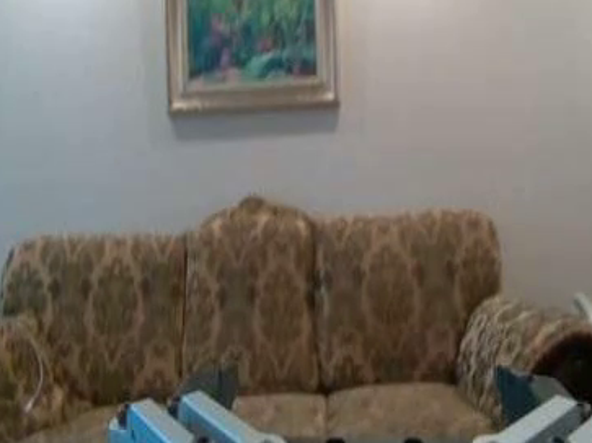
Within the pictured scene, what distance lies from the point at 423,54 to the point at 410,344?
1.041 meters

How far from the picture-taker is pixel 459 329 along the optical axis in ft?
6.657

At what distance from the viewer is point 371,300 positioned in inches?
81.43

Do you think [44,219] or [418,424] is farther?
[44,219]

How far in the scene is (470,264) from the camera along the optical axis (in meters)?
2.071

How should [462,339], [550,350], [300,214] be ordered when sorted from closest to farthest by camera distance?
[550,350], [462,339], [300,214]

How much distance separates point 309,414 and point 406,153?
42.44 inches

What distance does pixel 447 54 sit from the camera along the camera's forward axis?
7.959 ft

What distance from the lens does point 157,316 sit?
2.134m

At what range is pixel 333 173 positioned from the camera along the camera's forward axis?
2439 mm

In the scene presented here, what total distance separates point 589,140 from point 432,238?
0.938 metres

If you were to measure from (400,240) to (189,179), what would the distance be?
3.258 ft

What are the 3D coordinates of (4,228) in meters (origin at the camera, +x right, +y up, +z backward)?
(-1.319, -0.023, -2.492)

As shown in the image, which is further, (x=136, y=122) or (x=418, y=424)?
(x=136, y=122)

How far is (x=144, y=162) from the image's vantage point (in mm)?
2478

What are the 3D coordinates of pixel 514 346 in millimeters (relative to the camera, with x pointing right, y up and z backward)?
(655, -279, -1540)

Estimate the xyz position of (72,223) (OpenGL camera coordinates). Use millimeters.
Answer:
(-1010, -6, -2481)

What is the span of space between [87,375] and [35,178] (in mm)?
820

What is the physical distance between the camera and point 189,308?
214.7 centimetres

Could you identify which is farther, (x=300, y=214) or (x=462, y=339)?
(x=300, y=214)

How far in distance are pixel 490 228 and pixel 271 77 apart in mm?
1107

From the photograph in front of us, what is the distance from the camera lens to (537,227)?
7.804 feet

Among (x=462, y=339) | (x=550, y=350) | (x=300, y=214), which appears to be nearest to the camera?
(x=550, y=350)
